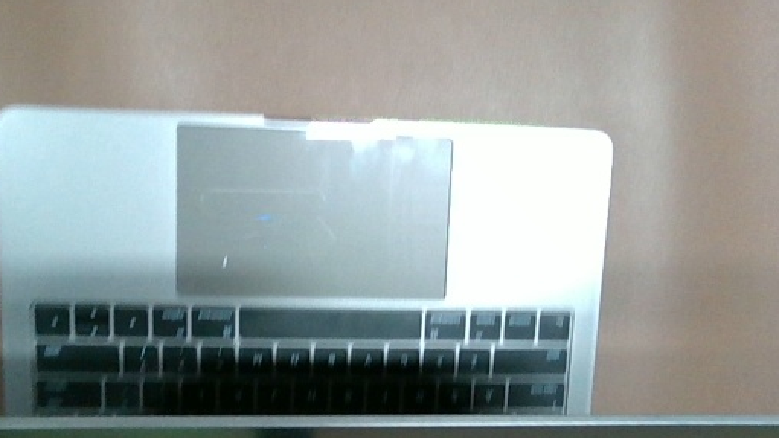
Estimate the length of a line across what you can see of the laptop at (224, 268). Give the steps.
True span ≈ 30.4 cm
Edge pixels: (1, 261), (601, 281)
Apparent span = √((601 - 1)² + (281 - 261)²) = 600 px
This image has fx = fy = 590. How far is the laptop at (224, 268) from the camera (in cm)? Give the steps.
Distance = focal length × true span / apparent span = 590 × 30.4 / 600 = 29.9 cm
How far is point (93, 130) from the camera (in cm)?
28.0
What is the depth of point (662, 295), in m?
0.32
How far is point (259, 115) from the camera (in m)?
0.29
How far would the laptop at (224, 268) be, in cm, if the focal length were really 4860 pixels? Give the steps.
Distance = focal length × true span / apparent span = 4860 × 30.4 / 600 = 246.2 cm
